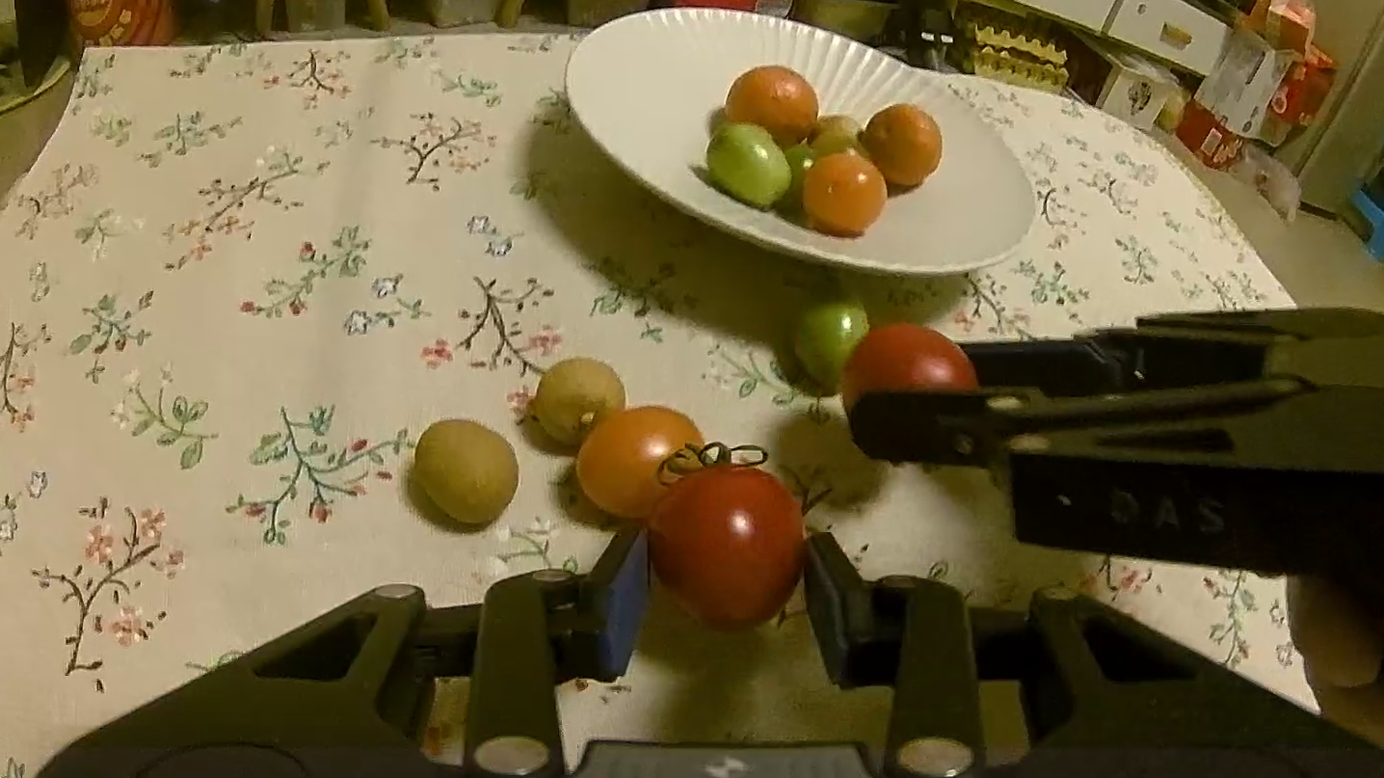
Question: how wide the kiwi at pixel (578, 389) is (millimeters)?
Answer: 26

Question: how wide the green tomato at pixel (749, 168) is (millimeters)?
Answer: 35

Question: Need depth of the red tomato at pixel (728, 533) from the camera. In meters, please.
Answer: 0.143

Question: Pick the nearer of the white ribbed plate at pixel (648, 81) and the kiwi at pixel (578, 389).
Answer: kiwi

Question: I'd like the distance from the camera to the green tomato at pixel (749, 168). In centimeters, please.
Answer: 26.2

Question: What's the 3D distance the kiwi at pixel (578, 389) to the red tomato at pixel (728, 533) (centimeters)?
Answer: 7.2

